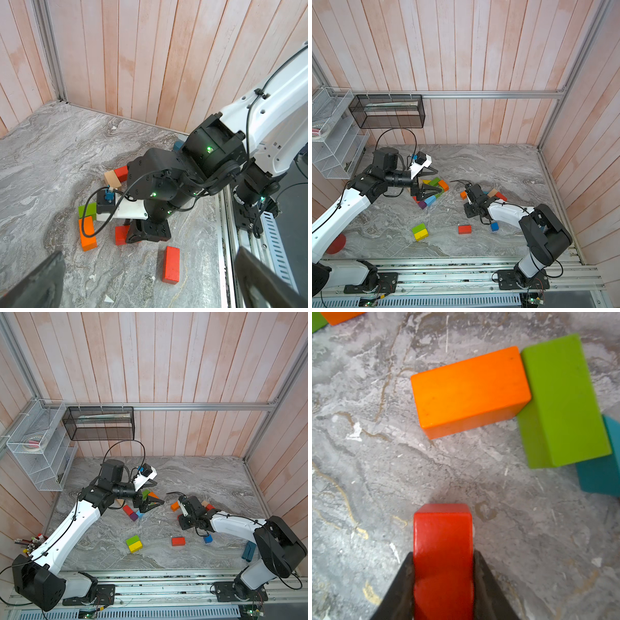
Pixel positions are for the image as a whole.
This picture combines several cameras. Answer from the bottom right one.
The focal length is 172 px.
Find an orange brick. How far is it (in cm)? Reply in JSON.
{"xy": [470, 391], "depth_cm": 9.1}
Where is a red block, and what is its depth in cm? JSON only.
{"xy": [443, 541], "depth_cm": 8.4}
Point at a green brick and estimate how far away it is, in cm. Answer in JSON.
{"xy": [563, 400], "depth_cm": 8.7}
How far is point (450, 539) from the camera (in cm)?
8.4
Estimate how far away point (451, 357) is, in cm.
12.4
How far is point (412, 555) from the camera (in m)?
0.090
